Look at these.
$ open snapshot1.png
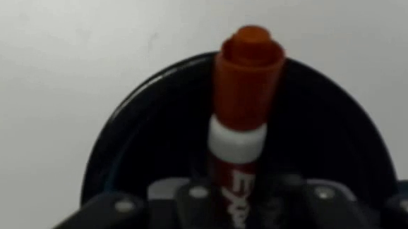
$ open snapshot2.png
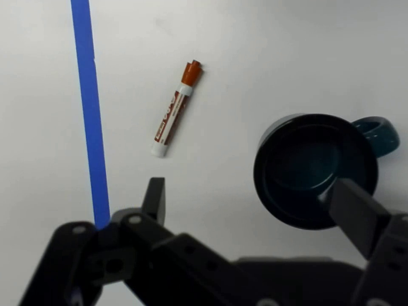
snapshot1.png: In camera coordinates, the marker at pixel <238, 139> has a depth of 150 millimeters.
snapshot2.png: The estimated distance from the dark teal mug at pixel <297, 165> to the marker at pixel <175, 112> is 149 millimeters.
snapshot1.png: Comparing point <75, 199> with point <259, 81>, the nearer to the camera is point <259, 81>.
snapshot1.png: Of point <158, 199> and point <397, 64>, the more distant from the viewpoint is point <397, 64>.
